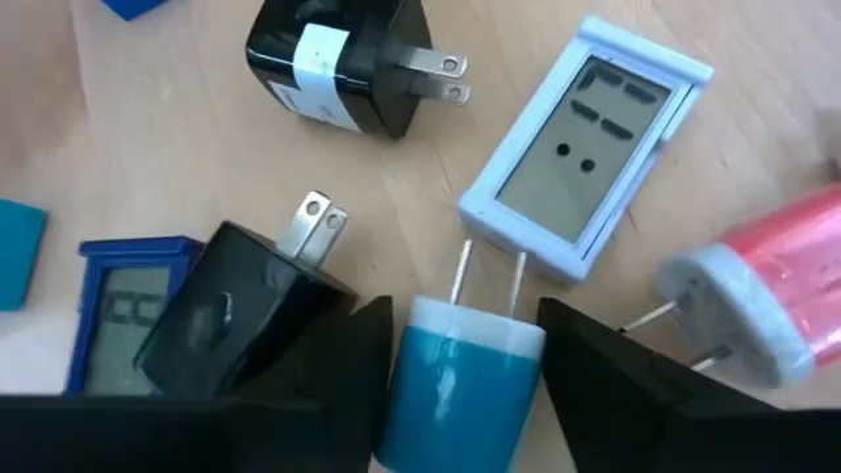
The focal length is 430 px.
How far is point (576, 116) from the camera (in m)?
0.106
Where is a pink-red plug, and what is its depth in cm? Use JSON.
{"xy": [775, 283], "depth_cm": 7.2}
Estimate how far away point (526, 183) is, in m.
0.104
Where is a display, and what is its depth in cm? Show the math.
Pixel: (585, 145)
Opposite edges: (547, 121), (622, 170)
Span in the image = sqrt((622 - 547)**2 + (170 - 121)**2) = 90 px
Actual span ~ 2.2 cm
Distance = focal length * actual span / span in the image = 430 * 2.2 / 90 = 10.5 cm
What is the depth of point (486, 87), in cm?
12.6
